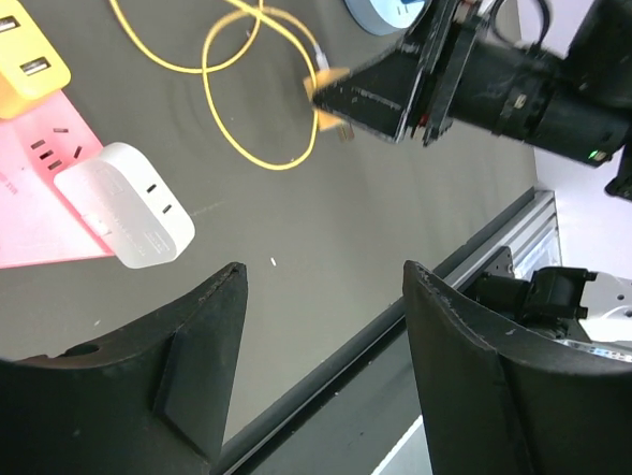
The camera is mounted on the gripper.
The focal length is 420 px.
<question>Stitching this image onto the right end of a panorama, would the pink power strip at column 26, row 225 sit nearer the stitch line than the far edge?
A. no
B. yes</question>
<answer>B. yes</answer>
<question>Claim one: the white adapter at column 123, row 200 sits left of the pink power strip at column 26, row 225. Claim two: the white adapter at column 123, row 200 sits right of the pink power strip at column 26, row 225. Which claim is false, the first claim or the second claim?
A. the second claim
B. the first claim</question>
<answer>B. the first claim</answer>
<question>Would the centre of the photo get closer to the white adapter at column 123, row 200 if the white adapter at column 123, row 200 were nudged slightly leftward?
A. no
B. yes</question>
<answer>A. no</answer>
